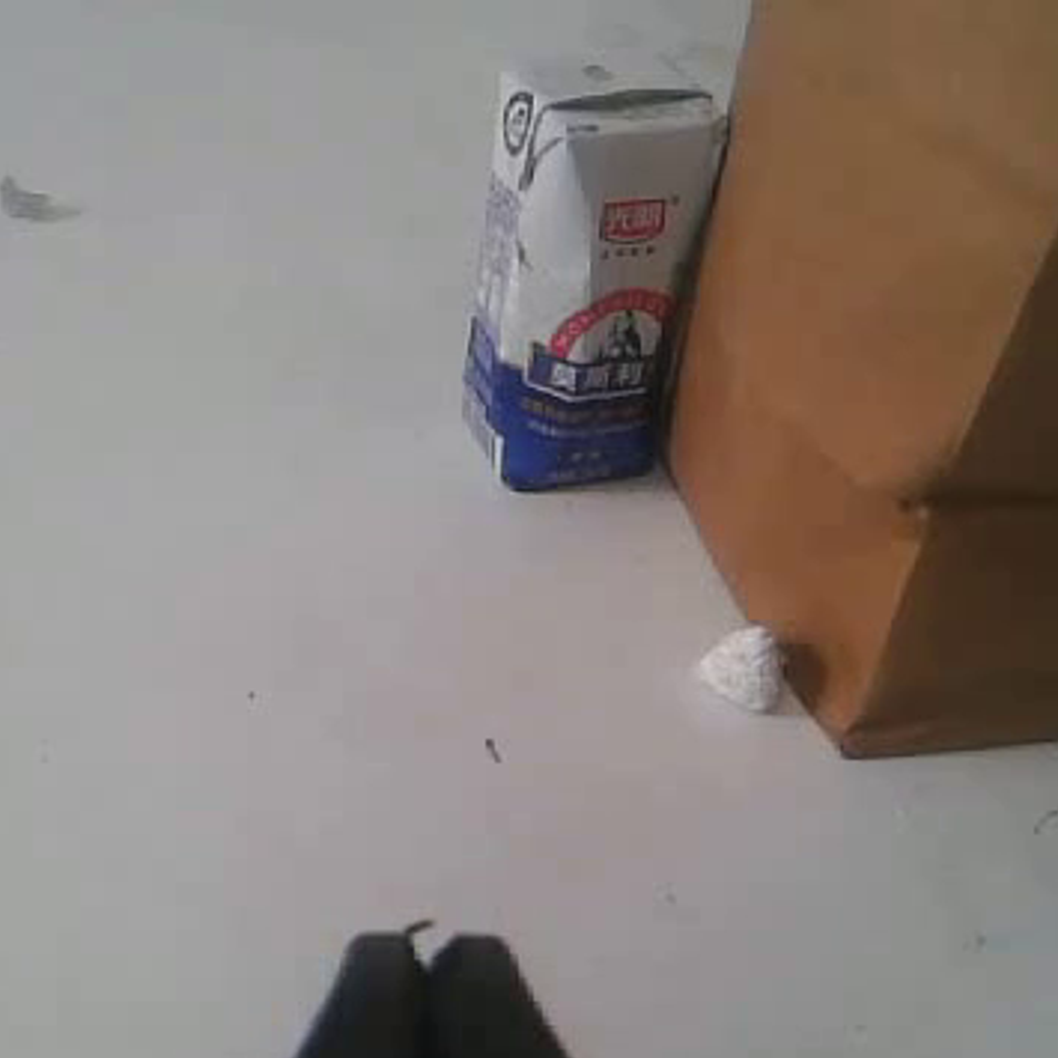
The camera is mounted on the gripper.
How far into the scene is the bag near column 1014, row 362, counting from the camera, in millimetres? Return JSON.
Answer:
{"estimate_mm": 271}
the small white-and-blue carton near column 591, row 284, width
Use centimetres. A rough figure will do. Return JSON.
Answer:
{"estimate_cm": 5}
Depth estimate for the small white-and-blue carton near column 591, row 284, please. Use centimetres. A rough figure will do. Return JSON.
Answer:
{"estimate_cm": 35}
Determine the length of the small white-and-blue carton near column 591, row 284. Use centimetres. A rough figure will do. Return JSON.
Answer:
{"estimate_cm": 11}
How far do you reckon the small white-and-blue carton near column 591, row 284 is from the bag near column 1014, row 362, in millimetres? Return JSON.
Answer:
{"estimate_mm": 111}
